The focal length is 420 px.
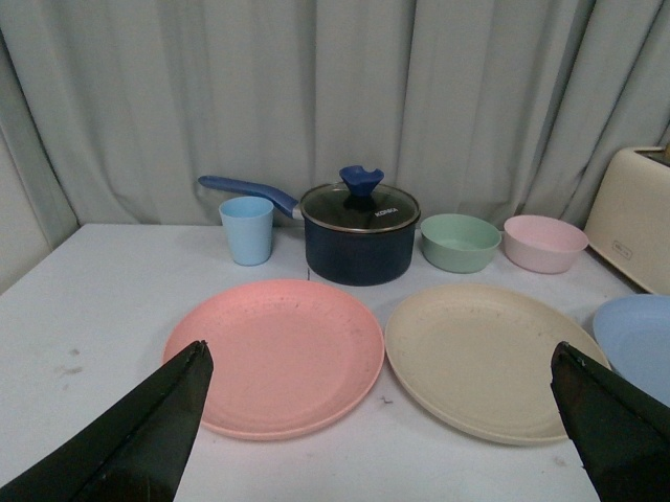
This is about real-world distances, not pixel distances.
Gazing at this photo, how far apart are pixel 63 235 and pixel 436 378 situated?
617 millimetres

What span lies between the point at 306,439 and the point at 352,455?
0.143 feet

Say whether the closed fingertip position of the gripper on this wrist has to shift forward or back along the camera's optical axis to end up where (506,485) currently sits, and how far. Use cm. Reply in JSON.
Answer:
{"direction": "forward", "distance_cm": 23.1}

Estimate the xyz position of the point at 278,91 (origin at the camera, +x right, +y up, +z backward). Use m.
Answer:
(-0.078, 0.230, -0.577)

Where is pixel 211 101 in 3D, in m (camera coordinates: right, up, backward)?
(-0.174, 0.219, -0.587)

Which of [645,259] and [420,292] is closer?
[420,292]

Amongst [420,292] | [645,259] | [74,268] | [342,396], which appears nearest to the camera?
[342,396]

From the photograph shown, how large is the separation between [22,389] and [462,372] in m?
0.446

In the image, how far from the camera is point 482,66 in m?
0.552

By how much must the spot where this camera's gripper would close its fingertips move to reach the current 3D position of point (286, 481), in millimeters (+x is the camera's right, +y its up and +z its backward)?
(-48, -161, -235)

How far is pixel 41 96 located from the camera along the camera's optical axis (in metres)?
0.569

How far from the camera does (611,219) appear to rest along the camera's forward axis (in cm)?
61.9

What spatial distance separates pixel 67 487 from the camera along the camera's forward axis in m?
0.059

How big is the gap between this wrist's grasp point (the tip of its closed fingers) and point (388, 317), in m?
0.428

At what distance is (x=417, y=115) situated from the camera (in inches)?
23.20

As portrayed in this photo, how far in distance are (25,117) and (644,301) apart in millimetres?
858

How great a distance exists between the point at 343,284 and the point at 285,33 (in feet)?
1.111

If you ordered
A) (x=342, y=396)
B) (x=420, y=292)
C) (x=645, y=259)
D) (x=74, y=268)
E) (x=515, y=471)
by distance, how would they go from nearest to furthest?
(x=515, y=471), (x=342, y=396), (x=420, y=292), (x=645, y=259), (x=74, y=268)

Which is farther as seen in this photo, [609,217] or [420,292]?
[609,217]

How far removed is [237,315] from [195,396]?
421 millimetres

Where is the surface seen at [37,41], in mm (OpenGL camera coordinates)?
(-380, 276, -528)

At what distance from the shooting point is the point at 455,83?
1.849 ft

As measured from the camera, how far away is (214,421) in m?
0.368

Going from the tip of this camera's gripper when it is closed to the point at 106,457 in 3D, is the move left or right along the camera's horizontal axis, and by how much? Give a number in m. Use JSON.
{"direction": "left", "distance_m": 0.044}

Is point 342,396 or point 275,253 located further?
point 275,253

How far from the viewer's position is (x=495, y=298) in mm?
527

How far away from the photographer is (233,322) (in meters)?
0.494
